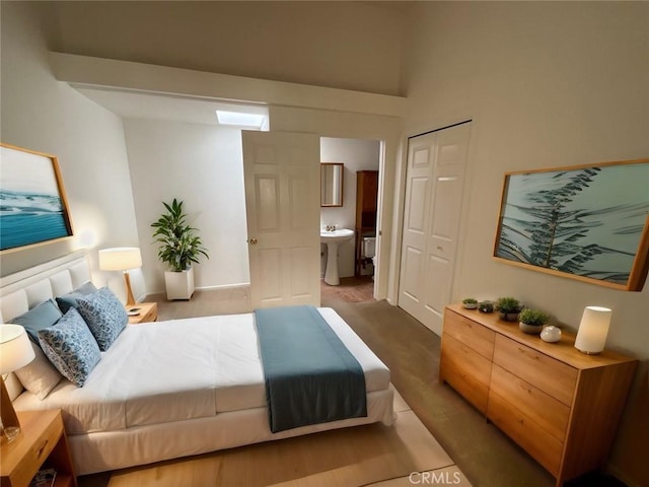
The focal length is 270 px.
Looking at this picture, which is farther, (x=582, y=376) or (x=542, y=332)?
(x=542, y=332)

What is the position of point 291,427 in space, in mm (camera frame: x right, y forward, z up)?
(-185, 1514, -1035)

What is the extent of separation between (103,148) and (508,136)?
12.5 feet

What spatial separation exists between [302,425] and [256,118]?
3359 mm

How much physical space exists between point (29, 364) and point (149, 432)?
69cm

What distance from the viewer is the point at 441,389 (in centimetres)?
210

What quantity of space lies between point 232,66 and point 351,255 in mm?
3130

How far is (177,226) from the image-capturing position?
3.55 metres

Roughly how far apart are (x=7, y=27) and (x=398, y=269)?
386cm

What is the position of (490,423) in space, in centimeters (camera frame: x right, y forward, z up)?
(110, 179, -119)

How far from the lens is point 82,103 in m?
2.51

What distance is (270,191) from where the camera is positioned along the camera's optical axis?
3.00 meters

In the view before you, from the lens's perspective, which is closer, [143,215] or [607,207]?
[607,207]

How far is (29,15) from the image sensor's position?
192 cm

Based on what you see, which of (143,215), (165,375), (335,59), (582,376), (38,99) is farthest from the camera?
(143,215)

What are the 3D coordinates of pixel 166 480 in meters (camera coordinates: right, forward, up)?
(-0.83, 1.41, -1.24)

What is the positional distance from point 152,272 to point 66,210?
6.27 feet

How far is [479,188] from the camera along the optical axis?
7.49ft

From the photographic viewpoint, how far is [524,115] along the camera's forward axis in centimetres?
191

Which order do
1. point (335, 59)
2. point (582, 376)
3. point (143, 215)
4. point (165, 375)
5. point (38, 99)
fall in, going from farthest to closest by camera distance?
point (143, 215) > point (335, 59) > point (38, 99) > point (165, 375) > point (582, 376)

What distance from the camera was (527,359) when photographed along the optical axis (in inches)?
58.8

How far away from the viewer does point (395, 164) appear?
336 centimetres

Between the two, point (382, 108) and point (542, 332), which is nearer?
point (542, 332)
